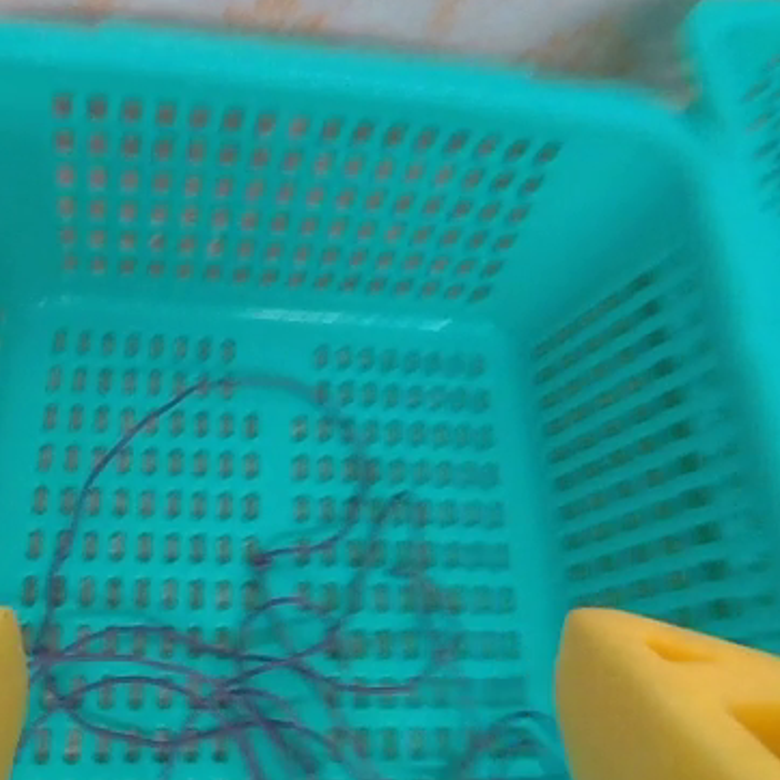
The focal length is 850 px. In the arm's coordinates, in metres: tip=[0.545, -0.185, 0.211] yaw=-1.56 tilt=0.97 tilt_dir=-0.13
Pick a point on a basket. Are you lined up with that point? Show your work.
Basket: pixel (248, 57)
Where the gripper would land if it went straight down: (174, 744)
Gap right in the picture ≈ 0.005 m
Gap up in the picture ≈ 0.184 m
Picture right, in the arm's axes = (cos(yaw), sin(yaw)) = (cos(-1.56), sin(-1.56)) = (0.011, -1.000)
Picture up, in the arm's axes = (-sin(yaw), cos(yaw)) = (1.000, 0.011)
Move = gap right × picture right + gap up × picture up = 0.005 × (0.011, -1.000) + 0.184 × (1.000, 0.011) = (0.184, -0.003) m
Goal = tip + move = (0.545, -0.185) + (0.184, -0.003) = (0.729, -0.188) m
Length of the move = √(0.184² + (-0.003)²) = 0.184 m
Lined up (within 0.02 m)? 0.184 ≥ 0.02, so no
